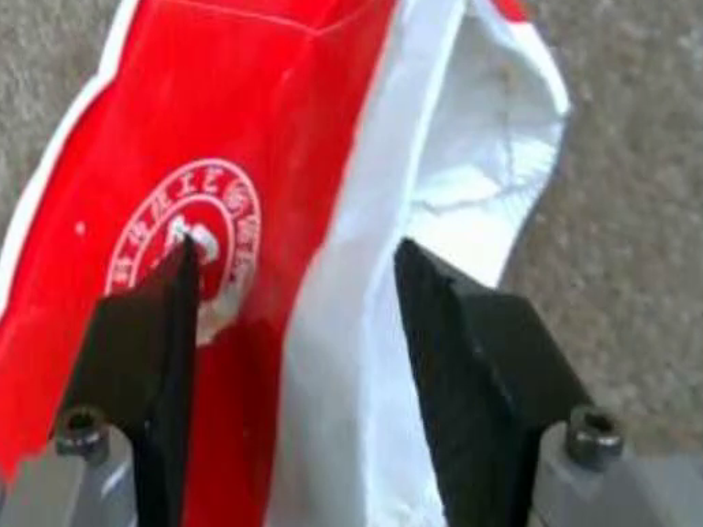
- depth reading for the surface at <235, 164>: 149mm
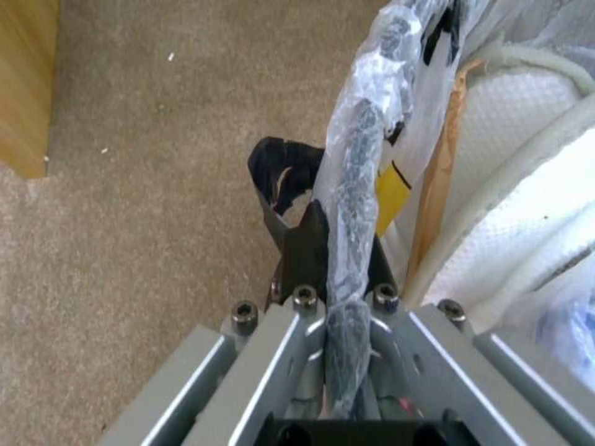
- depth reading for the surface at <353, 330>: 93mm
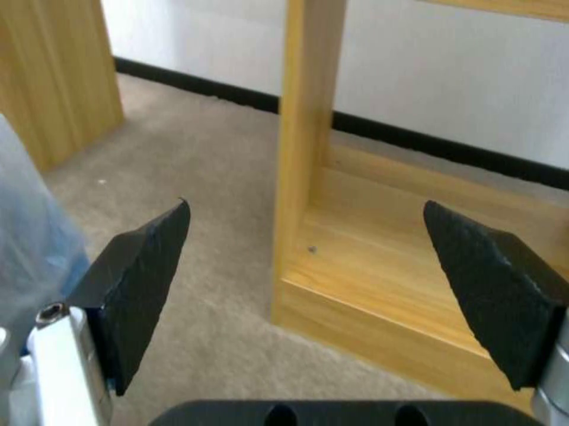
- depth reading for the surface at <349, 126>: 1001mm
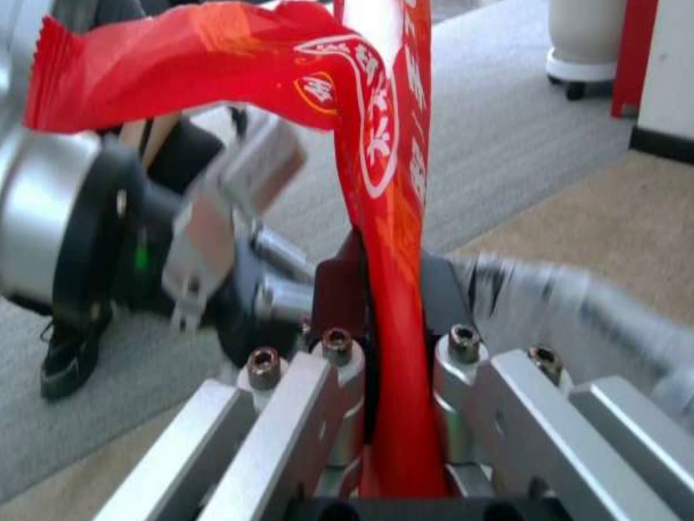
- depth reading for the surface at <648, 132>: 1004mm
